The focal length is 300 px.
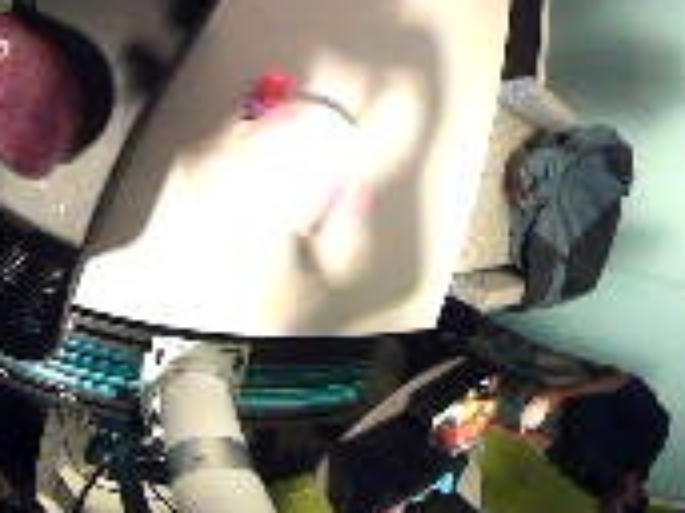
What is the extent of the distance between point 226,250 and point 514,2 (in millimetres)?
2567

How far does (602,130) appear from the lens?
1.02 metres

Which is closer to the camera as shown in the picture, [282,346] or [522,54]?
[282,346]

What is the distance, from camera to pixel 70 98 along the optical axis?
14.0cm

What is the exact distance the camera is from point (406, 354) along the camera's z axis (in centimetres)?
185.6

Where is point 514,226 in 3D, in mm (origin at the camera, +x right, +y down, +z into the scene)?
(727, -81, 1200)

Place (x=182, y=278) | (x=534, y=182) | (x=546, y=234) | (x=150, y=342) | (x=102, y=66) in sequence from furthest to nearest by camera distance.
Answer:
(x=546, y=234) → (x=534, y=182) → (x=150, y=342) → (x=182, y=278) → (x=102, y=66)

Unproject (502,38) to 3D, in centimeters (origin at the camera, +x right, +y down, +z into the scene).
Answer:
(32.2, -38.4, 42.5)

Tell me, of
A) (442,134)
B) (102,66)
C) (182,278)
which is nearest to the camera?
(102,66)

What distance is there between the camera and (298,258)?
1.233 ft

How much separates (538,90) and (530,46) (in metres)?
1.56

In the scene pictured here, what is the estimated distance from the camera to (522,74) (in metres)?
1.74

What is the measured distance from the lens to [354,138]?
27.0cm

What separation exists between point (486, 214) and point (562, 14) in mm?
2155

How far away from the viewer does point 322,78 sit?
300 mm

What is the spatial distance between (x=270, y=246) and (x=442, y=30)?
40.3cm

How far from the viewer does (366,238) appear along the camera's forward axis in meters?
0.42

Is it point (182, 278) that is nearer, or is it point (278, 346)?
point (182, 278)

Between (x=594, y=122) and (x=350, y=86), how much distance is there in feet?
7.08

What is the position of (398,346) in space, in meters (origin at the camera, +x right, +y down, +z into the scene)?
(0.308, 0.518, 1.759)

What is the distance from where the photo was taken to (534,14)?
1644 millimetres

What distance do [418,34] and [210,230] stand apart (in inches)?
15.04

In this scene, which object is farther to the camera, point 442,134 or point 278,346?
point 278,346
